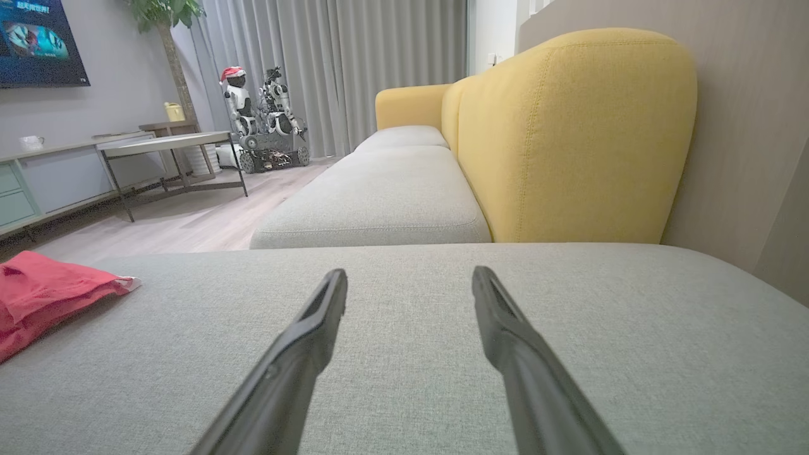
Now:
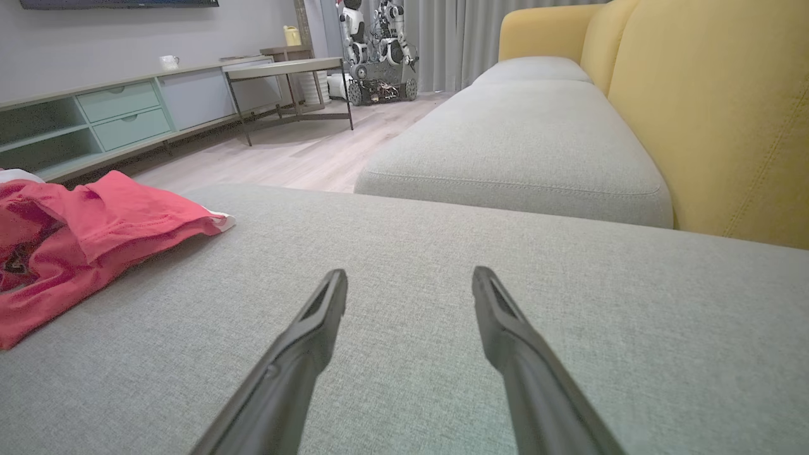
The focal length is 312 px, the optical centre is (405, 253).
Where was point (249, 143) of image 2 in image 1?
[131, 219]
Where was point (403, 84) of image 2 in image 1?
[295, 152]
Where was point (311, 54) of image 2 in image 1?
[196, 128]
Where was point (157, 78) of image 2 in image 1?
[17, 160]
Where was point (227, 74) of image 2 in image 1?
[103, 152]
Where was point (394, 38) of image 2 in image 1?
[281, 112]
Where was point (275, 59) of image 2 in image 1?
[157, 135]
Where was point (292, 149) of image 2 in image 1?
[182, 221]
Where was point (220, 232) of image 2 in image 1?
[128, 292]
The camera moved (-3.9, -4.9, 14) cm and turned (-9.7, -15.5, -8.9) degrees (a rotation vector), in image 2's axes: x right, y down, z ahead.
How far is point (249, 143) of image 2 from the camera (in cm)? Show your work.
In image 1: (131, 219)
Lens distortion: small
Corrected for the turn = (131, 219) rotated by (9.7, 15.5, 8.9) degrees = (257, 143)
Disparity in x = 257 - 249 = 8 px, too small to triangulate
Estimated depth ~ 213.2 cm
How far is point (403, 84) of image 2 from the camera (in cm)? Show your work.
In image 1: (295, 152)
Lens distortion: small
Corrected for the turn = (295, 152) rotated by (9.7, 15.5, 8.9) degrees = (400, 87)
Disparity in x = 400 - 403 = -3 px, too small to triangulate
Estimated depth ~ 309.5 cm
